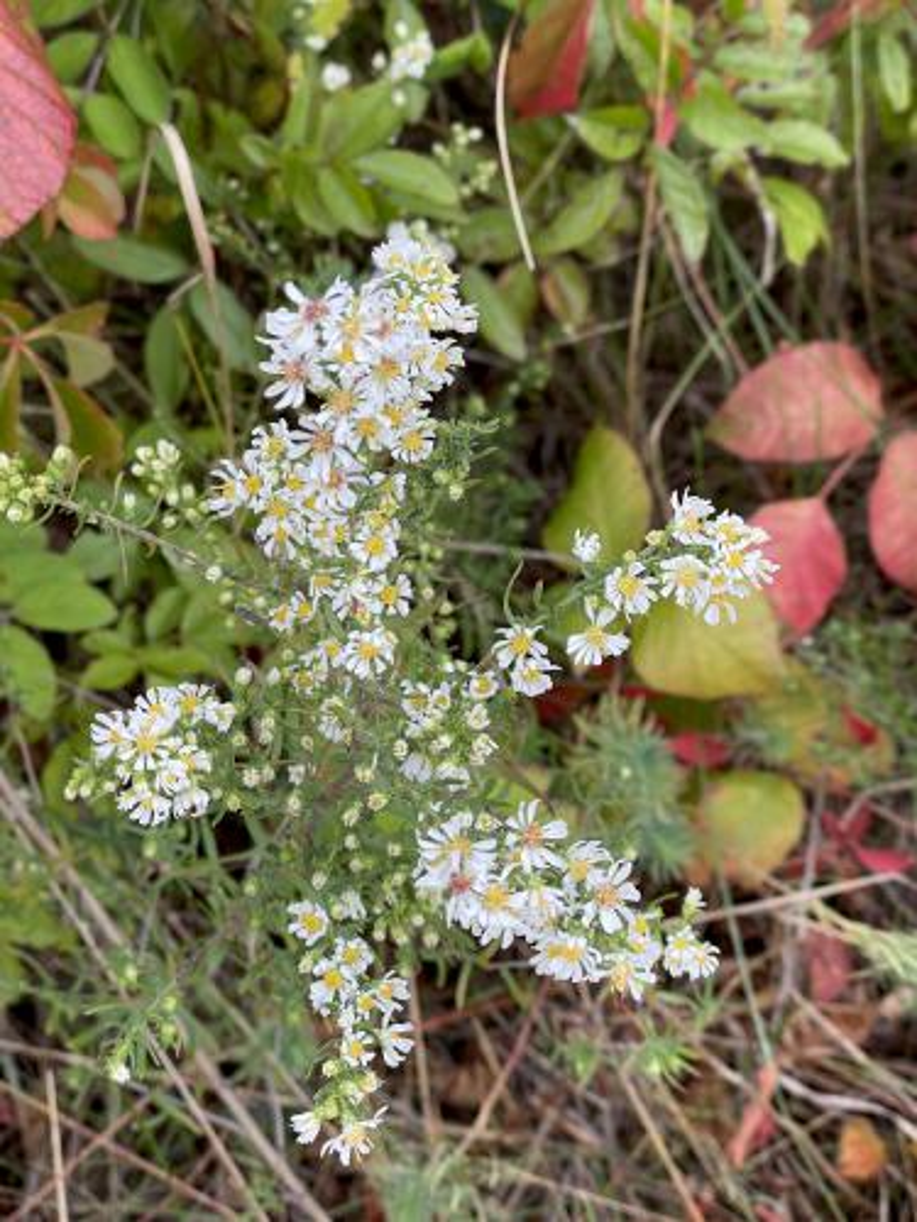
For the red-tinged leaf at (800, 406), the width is 3.3 centimetres.
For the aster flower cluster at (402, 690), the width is 14.3 centimetres.
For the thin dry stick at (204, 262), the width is 0.3 centimetres.
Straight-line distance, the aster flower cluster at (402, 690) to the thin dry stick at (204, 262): 12.2 centimetres.
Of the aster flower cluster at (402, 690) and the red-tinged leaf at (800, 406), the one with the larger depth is the red-tinged leaf.
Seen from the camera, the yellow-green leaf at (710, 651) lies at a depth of 59.4 centimetres.
